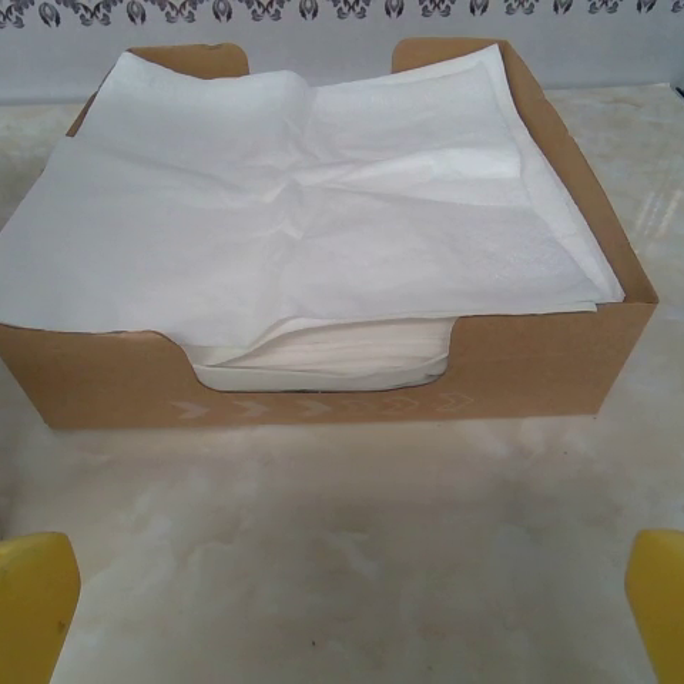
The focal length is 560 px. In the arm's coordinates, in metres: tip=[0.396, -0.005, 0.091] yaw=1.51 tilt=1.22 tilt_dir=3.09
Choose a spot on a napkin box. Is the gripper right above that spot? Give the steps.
Napkin box: pixel (324, 382)
Going straight down, the gripper lands at: (360, 681)
Error right in the picture ≈ -0.010 m
Error up in the picture ≈ 0.080 m
Picture right, in the arm's axes = (cos(yaw), sin(yaw)) = (cos(1.51), sin(1.51)) = (0.061, 0.998)
Picture up, in the arm's axes = (-sin(yaw), cos(yaw)) = (-0.998, 0.061)
Move = error right × picture right + error up × picture up = -0.010 × (0.061, 0.998) + 0.080 × (-0.998, 0.061) = (-0.080, -0.005) m
Goal = tip + move = (0.396, -0.005) + (-0.080, -0.005) = (0.316, -0.010) m
Length of the move = √((-0.080)² + (-0.005)²) = 0.080 m
Lined up (within 0.02 m)? 0.080 ≥ 0.02, so no
